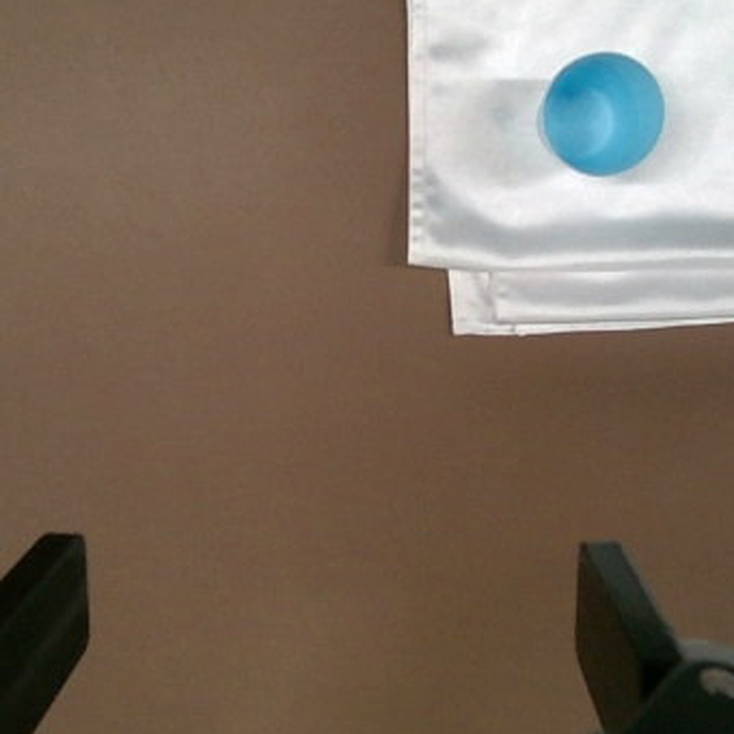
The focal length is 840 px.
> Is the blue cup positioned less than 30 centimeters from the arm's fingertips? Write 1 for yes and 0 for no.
0
